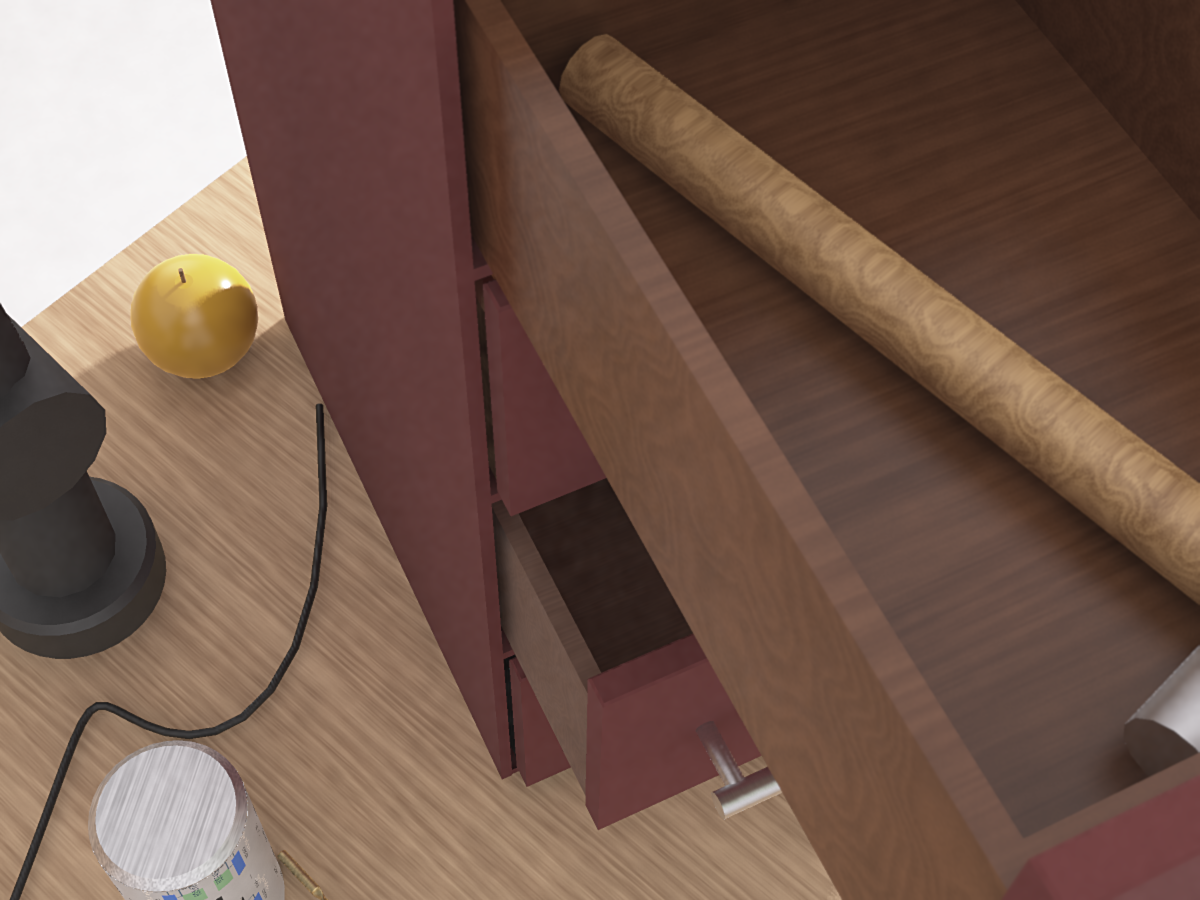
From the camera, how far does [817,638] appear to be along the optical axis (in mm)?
367

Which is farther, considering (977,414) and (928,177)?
(928,177)

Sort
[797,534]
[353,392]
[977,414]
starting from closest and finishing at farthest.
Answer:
[797,534], [977,414], [353,392]

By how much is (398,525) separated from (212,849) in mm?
208

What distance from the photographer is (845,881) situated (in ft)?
1.359

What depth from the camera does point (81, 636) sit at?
876 millimetres

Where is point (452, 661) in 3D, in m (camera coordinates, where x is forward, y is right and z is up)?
(0.875, -0.074, -0.106)

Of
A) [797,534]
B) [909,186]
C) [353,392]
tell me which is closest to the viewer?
[797,534]

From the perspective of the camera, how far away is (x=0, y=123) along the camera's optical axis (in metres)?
2.276

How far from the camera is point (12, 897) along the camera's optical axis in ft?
2.715

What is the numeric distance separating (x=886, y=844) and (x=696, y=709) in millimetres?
271

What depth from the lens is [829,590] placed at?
352mm

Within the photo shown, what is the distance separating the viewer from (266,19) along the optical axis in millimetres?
672

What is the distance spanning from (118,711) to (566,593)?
26.4 cm

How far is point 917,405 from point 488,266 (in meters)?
0.134

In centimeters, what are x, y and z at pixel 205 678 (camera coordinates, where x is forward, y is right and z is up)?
(89.3, -20.1, -11.7)

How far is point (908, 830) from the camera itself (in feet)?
1.176

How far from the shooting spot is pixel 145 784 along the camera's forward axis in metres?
0.735

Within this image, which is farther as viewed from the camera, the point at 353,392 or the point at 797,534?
the point at 353,392

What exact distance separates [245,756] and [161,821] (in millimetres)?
145

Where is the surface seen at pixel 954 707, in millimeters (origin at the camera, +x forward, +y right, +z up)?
(447, 91, -66)

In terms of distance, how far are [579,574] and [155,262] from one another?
1.323 feet

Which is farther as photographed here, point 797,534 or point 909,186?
point 909,186
